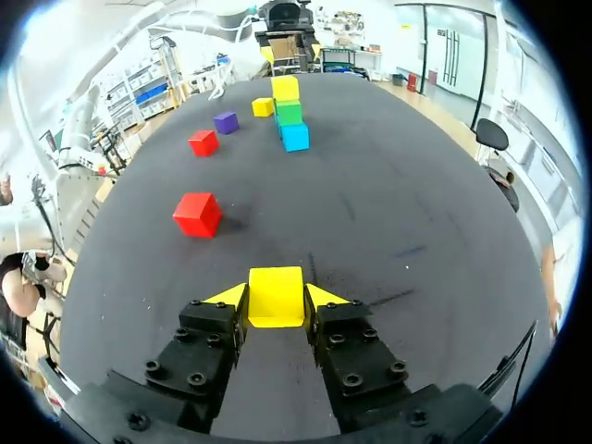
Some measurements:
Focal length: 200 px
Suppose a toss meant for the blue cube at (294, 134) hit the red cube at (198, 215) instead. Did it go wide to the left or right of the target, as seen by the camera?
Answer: Left.
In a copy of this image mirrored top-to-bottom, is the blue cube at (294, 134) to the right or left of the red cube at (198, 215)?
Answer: Right.
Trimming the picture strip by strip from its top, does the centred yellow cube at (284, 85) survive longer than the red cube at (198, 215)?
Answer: No.
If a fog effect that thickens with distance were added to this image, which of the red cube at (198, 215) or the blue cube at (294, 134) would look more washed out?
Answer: The blue cube.
